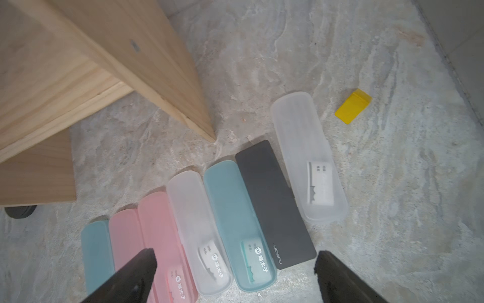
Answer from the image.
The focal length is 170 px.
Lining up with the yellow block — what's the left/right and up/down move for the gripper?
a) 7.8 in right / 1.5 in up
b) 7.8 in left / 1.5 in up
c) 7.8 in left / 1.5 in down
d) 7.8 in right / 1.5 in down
a
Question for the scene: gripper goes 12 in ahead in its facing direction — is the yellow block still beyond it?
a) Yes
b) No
b
